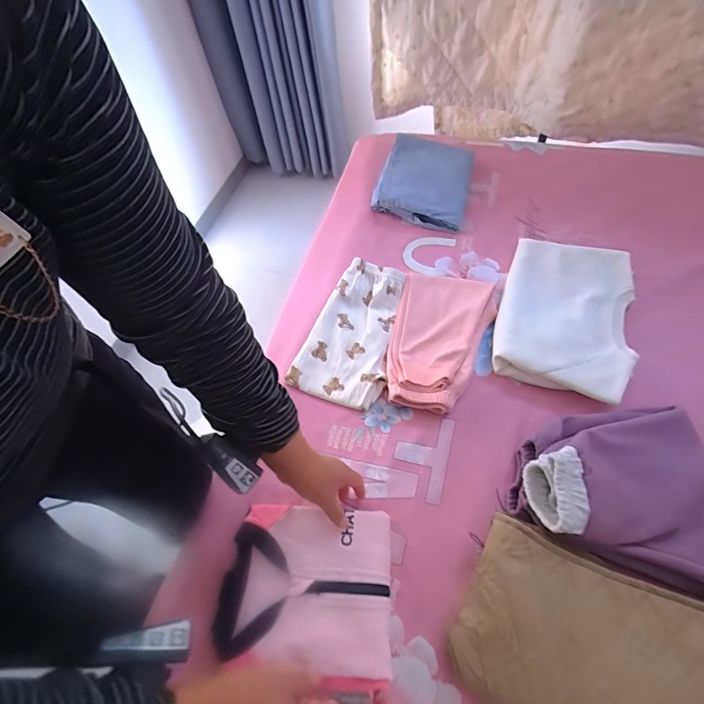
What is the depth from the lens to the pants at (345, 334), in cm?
68.2
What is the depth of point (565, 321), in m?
0.647
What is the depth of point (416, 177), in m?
0.845
